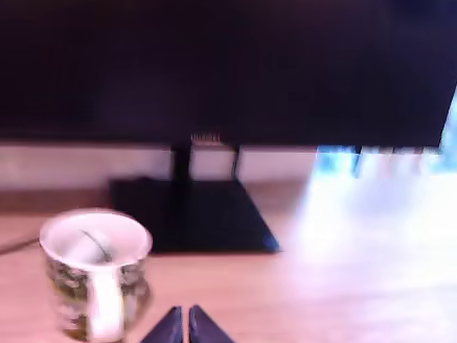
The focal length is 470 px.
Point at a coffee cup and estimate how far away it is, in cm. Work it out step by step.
Location: (95, 272)
Opposite edges: (53, 286), (144, 263)
Size in pixels = sqrt((144 - 53)**2 + (286 - 263)**2) = 94 px
Real size ~ 7.1 cm
Distance = focal length * real size / size in pixels = 470 * 7.1 / 94 = 35.5 cm
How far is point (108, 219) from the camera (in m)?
0.410
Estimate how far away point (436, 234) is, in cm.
56.0
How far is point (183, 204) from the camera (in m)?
0.559
